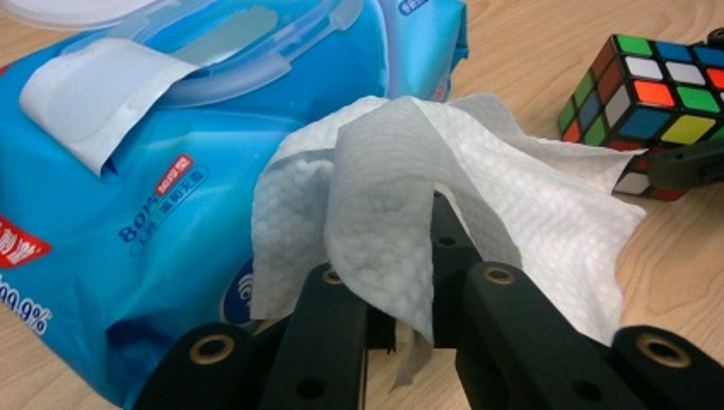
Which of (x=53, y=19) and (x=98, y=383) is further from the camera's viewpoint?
(x=53, y=19)

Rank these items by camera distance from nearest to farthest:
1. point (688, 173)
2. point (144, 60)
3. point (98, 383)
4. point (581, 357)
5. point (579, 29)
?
point (581, 357), point (98, 383), point (144, 60), point (688, 173), point (579, 29)

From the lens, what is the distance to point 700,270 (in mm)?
177

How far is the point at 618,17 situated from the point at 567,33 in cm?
6.5

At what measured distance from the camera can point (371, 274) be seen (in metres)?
0.07

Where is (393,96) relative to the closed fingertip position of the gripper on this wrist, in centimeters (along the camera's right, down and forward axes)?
(0.3, -5.0, 3.1)

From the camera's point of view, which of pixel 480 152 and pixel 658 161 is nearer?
pixel 480 152

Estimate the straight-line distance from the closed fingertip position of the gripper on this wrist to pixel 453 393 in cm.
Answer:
7.2

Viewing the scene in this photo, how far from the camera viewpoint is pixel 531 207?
0.364ft

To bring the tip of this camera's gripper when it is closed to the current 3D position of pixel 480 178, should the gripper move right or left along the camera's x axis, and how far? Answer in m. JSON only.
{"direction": "right", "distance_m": 0.026}

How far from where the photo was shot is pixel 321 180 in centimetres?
9.0

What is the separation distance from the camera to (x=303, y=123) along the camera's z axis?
0.370 feet

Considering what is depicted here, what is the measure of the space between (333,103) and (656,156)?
15.5cm

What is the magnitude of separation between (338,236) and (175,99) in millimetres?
70

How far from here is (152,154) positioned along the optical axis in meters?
0.10

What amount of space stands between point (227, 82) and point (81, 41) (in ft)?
0.23

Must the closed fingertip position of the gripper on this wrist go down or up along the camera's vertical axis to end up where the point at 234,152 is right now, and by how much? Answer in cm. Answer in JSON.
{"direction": "up", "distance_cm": 2.2}

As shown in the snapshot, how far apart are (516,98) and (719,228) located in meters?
0.13

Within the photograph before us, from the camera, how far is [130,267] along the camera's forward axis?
0.09m

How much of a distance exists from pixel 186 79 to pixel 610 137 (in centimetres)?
18.1

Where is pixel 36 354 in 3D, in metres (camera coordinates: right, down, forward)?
(-0.119, 0.054, 0.135)

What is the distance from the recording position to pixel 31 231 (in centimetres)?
10.3

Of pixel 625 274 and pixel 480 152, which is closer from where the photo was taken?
pixel 480 152

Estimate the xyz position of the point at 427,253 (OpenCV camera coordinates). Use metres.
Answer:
(0.014, 0.010, 0.077)

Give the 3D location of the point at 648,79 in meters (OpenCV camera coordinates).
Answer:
(0.129, -0.057, 0.166)

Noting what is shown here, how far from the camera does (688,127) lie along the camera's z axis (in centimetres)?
16.0

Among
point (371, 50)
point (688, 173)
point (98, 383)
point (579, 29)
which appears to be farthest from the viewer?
point (579, 29)
